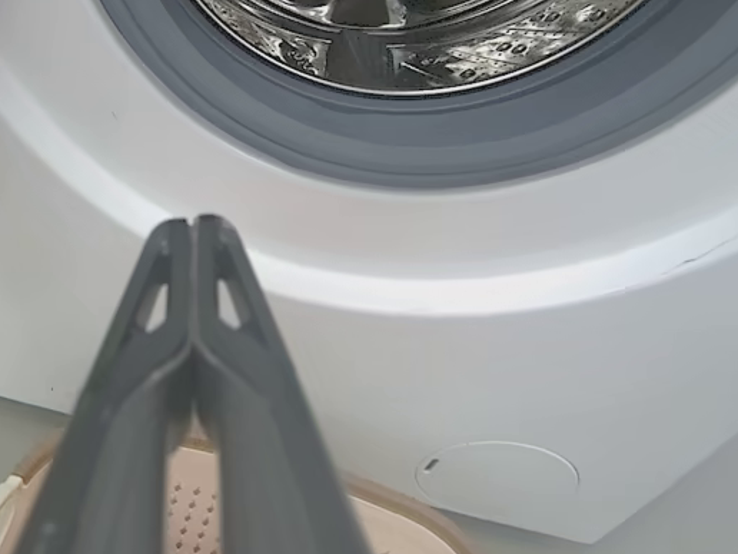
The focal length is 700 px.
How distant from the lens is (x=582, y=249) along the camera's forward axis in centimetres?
43.6

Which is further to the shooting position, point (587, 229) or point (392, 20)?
point (392, 20)

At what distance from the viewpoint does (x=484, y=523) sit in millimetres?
656

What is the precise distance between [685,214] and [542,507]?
291 millimetres

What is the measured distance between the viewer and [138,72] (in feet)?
1.17

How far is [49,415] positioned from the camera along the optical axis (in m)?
0.57

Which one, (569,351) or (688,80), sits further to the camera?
(569,351)

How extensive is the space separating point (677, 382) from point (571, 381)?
6.1 centimetres

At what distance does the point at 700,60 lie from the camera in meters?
0.35

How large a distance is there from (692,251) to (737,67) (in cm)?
10.3

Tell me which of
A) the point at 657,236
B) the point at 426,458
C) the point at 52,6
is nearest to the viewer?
the point at 52,6

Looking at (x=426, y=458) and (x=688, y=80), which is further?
(x=426, y=458)

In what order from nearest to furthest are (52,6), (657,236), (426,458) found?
(52,6), (657,236), (426,458)

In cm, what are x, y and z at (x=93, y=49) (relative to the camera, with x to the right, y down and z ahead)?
(-14.3, -11.9, 34.4)

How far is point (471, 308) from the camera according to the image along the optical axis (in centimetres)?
45.0

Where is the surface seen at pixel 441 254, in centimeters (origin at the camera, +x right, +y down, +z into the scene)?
(4.1, -1.4, 44.3)

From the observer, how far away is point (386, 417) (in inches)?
20.86

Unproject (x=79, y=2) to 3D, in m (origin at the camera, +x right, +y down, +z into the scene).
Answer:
(-0.144, -0.138, 0.325)

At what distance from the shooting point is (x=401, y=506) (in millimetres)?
466

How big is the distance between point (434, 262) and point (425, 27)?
14.57 inches

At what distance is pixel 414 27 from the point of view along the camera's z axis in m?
0.73

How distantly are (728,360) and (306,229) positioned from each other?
0.26 m

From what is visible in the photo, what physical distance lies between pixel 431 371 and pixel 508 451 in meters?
0.11
